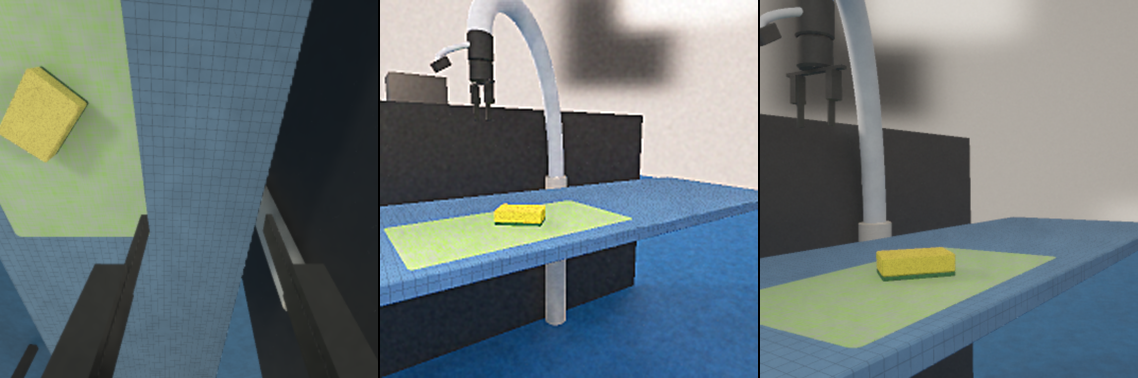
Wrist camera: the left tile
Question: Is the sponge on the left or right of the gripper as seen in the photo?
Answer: Left

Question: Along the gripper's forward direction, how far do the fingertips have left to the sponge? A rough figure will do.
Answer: Approximately 19 cm

